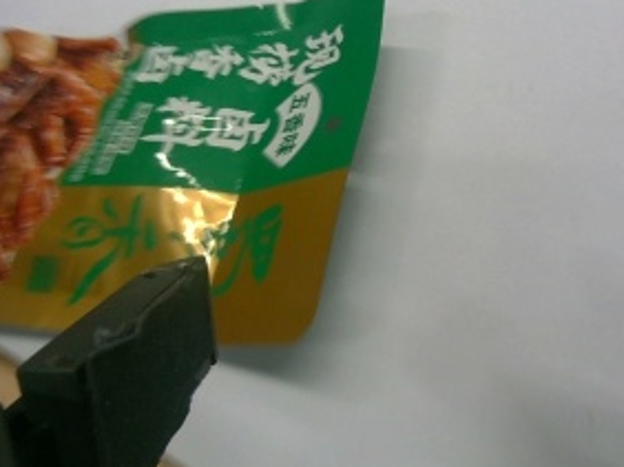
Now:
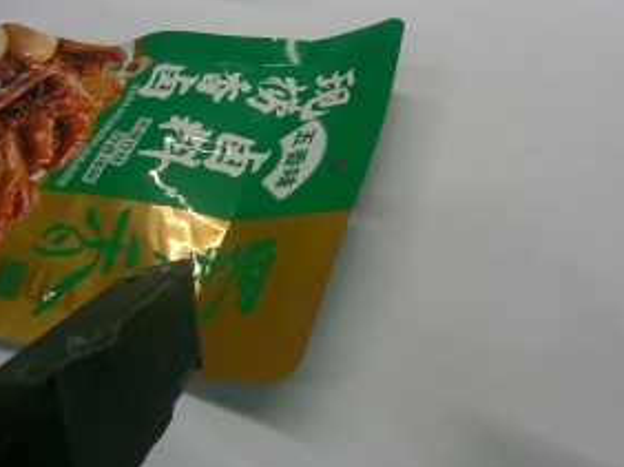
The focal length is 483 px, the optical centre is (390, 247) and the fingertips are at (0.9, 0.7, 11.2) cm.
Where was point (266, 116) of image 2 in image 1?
[261, 85]
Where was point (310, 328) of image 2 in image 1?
[319, 285]
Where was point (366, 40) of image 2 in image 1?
out of view
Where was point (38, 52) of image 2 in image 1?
[40, 55]
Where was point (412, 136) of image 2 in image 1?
[408, 87]
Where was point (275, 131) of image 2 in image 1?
[271, 100]
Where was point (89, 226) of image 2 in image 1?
[107, 216]
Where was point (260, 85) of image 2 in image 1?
[250, 55]
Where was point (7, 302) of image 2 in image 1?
[45, 295]
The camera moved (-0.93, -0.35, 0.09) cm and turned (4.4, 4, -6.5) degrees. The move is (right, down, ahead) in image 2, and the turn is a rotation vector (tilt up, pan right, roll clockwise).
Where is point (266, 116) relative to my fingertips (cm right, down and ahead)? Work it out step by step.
Same point in image 1: (261, 85)
Lens distortion: small
With the camera's turn undone = (261, 85) rotated by (-4.4, -4, 6.5) degrees = (245, 107)
Parallax in x = 245 - 266 = -21 px
Pixels from centre = 245 - 390 = -145 px
Depth = (focal length * move right - pixels from centre * move ahead) / parallax = (483 * (-0.93) - (-145) * 0.09) / (-21) = (-449.19 - (-13.05)) / (-21) = -436.14 / (-21) = 20.8 cm
Right of the camera = (x - centre x) * depth / focal length = (266 - 390) * 20.8 / 483 = -5.3 cm
Down from the camera = (y - centre y) * depth / focal length = (116 - 247) * 20.8 / 483 = -5.6 cm
Offset = (right, down, depth) - fingertips = (-5.3, -5.6, 20.8) - (0.9, 0.7, 11.2) = (-6.2, -6.3, 9.6) cm
Is that point where the fingertips would close? no
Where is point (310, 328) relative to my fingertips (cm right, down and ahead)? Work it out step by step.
Same point in image 1: (319, 285)
Lens distortion: small
With the camera's turn undone = (319, 285) rotated by (-4.4, -4, 6.5) degrees = (277, 313)
Parallax in x = 277 - 310 = -33 px
Pixels from centre = 277 - 390 = -113 px
Depth = (focal length * move right - pixels from centre * move ahead) / parallax = (483 * (-0.93) - (-113) * 0.09) / (-33) = (-449.19 - (-10.17)) / (-33) = -439.02 / (-33) = 13.3 cm
Right of the camera = (x - centre x) * depth / focal length = (310 - 390) * 13.3 / 483 = -2.2 cm
Down from the camera = (y - centre y) * depth / focal length = (328 - 247) * 13.3 / 483 = 2.2 cm
Offset = (right, down, depth) - fingertips = (-2.2, 2.2, 13.3) - (0.9, 0.7, 11.2) = (-3.1, 1.5, 2.1) cm
Is that point where the fingertips would close? no
